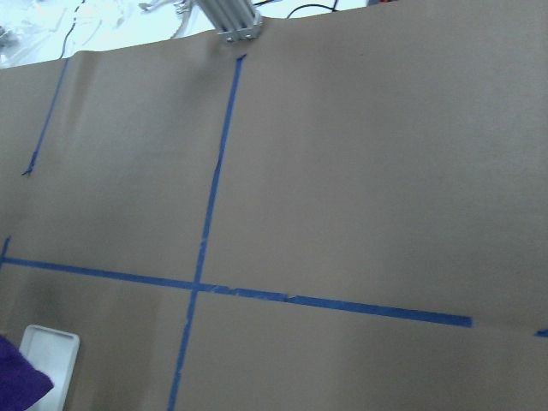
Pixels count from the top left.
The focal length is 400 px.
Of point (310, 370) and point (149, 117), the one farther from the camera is point (149, 117).
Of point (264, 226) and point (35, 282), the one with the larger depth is point (35, 282).
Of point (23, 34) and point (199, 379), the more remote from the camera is point (23, 34).
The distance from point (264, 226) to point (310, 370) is 18 cm.
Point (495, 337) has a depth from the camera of 38 cm.
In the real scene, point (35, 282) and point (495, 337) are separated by 65 cm, point to point.
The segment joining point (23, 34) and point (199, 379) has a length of 108 cm.
